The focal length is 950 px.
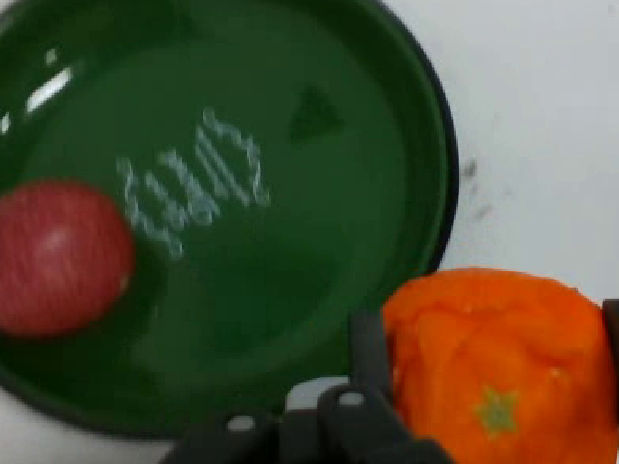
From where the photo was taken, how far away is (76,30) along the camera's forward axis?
1.433ft

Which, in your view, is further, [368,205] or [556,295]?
[368,205]

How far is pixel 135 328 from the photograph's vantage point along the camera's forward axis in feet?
1.33

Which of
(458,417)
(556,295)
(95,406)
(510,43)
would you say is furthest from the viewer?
(510,43)

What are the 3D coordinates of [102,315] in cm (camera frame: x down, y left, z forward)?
(3.5, 8.7, 40.6)

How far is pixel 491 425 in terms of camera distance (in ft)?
0.55

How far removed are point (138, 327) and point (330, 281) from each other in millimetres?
83

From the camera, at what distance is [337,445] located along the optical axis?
0.440 ft

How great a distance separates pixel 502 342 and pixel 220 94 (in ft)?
0.92

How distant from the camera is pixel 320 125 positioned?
425 mm

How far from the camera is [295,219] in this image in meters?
0.41

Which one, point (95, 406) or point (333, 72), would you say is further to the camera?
point (333, 72)

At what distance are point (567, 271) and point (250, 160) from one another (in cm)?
14.5

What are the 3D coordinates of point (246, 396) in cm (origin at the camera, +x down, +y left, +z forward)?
(6.5, 2.5, 37.5)

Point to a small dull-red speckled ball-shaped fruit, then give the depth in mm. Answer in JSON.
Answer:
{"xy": [46, 257], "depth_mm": 359}

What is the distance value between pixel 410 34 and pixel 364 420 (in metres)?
0.29

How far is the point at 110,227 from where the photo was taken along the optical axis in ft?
1.23

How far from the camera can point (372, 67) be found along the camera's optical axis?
1.376 ft
